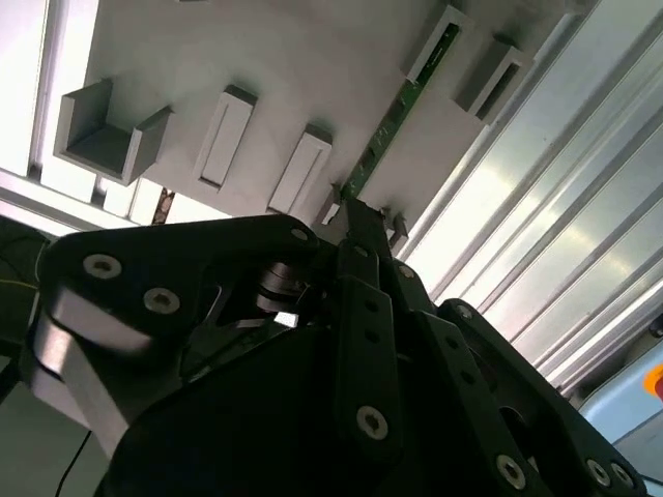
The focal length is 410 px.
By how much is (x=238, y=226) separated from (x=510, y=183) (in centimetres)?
20.7

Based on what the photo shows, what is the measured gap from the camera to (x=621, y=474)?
0.084 m

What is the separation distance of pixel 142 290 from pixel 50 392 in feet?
0.103

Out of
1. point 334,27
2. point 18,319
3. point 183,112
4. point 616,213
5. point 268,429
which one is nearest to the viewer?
point 268,429

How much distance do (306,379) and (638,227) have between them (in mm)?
291

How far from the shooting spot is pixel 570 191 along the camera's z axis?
10.23 inches

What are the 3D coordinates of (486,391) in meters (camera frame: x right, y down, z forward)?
(0.032, 0.030, 0.083)

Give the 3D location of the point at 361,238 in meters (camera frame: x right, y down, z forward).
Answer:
(0.011, -0.002, 0.140)

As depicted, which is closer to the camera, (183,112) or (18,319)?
(183,112)

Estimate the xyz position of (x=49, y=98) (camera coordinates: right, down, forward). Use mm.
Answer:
(-161, -84, 233)

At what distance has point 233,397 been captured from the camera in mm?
67

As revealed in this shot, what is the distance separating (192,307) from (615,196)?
28.3 centimetres

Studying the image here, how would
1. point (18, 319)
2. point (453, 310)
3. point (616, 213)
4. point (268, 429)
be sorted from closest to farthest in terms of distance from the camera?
point (268, 429)
point (453, 310)
point (616, 213)
point (18, 319)

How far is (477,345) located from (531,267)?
0.205m

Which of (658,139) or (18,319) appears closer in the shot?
(658,139)

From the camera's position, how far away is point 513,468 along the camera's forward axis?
67 millimetres

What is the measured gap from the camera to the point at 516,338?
328 millimetres

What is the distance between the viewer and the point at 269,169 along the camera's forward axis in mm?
244

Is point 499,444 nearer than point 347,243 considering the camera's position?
Yes

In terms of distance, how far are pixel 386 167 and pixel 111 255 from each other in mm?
190

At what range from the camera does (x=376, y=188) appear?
0.827 ft

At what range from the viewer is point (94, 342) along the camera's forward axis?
0.071 meters

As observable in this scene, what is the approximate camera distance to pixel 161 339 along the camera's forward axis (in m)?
0.068
